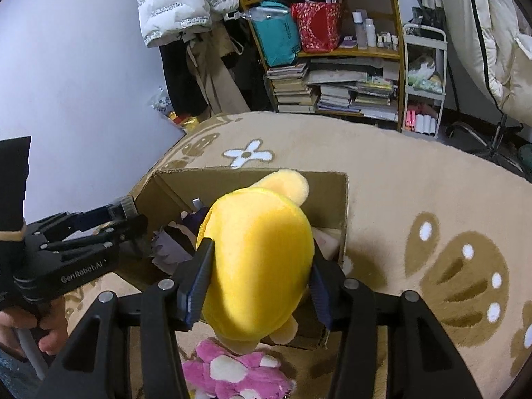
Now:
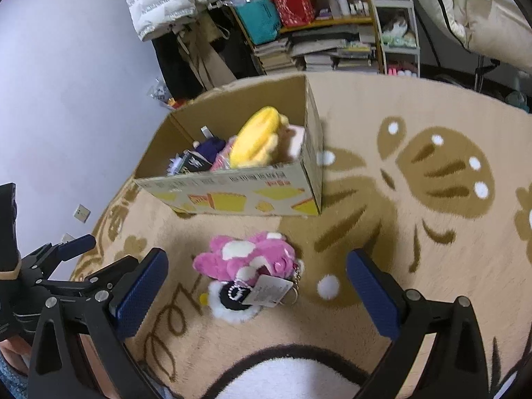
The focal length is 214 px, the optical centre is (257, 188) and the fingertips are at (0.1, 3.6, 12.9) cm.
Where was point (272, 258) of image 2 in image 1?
[264, 394]
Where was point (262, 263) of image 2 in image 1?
[253, 396]
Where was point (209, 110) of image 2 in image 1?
[206, 180]
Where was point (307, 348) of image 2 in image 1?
out of view
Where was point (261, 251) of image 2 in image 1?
[254, 383]
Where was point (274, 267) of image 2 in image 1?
out of view
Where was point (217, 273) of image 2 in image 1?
[204, 388]
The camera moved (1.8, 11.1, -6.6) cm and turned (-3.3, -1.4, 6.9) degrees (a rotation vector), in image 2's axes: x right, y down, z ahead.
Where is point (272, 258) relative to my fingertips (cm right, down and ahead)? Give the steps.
Same point in image 1: (264, 394)
Lens distortion: too large to triangulate
Depth ≈ 20.5 cm
Right of the camera ≈ 1.5 cm
Down from the camera ≈ 7.0 cm
Offset = (right, down, depth) − fingertips = (1.5, 7.0, 20.5) − (0.1, 3.6, 12.9) = (1.4, 3.4, 7.6) cm
Is that point where the fingertips would close? no
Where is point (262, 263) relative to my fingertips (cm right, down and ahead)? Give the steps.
Same point in image 1: (253, 396)
Lens distortion: too large to triangulate
Depth ≈ 20.4 cm
Right of the camera ≈ 0.5 cm
Down from the camera ≈ 7.4 cm
Offset = (right, down, depth) − fingertips = (0.5, 7.4, 20.4) − (0.1, 3.6, 12.9) = (0.4, 3.8, 7.5) cm
Is that point where the fingertips would close? no
